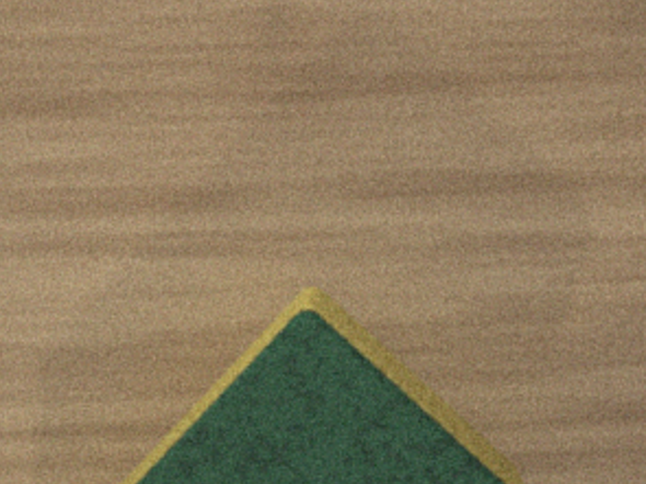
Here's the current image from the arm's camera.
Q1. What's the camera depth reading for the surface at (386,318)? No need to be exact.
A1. 21 centimeters

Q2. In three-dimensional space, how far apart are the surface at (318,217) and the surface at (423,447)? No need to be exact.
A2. 6 centimeters

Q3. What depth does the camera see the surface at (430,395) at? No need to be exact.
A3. 20 centimeters

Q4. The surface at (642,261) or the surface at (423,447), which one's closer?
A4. the surface at (423,447)

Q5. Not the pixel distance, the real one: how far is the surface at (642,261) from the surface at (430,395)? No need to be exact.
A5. 6 centimeters

